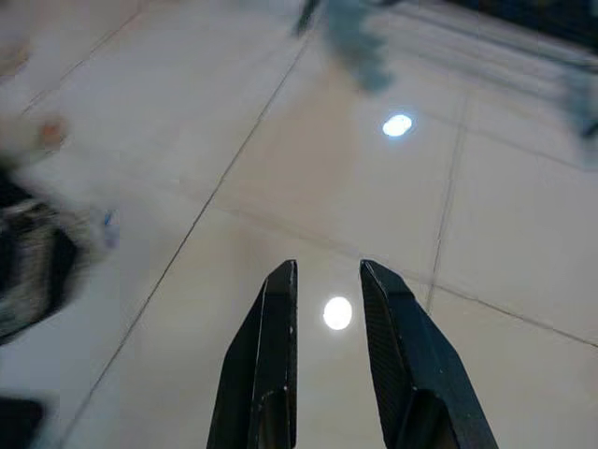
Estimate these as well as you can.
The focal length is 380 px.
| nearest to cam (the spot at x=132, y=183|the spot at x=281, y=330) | spot at x=281, y=330 |
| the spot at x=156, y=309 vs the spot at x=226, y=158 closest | spot at x=156, y=309 |
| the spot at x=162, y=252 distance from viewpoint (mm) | 855 |
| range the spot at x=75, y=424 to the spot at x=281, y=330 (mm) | 804 |
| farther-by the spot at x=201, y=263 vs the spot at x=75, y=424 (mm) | 172 |
